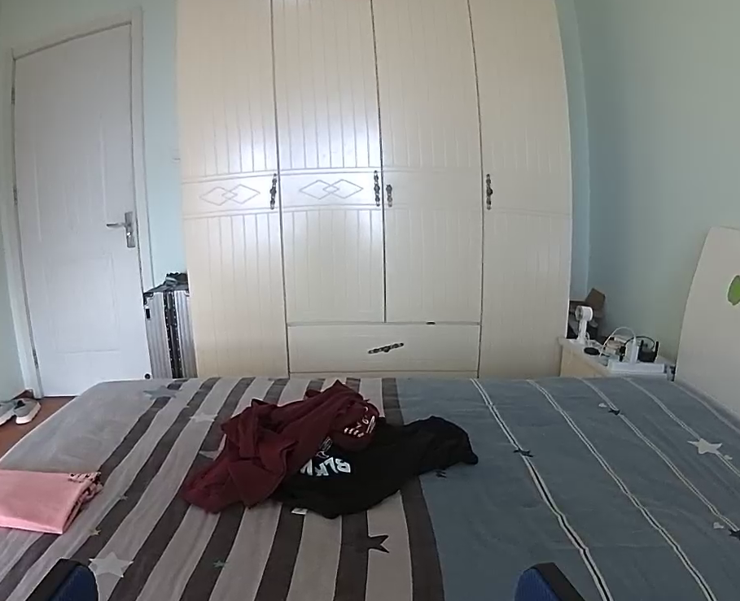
How do the pink garment seen at 23,496 and the point at 183,311 compare, which is closer to the camera? Answer: the pink garment seen at 23,496
Of the bed seen at 668,505 and the point at 216,187, which sits deeper in the scene? Answer: the point at 216,187
Tell me which of the point at 45,108 and the black garment seen at 375,465 sits nearer to the lens. Answer: the black garment seen at 375,465
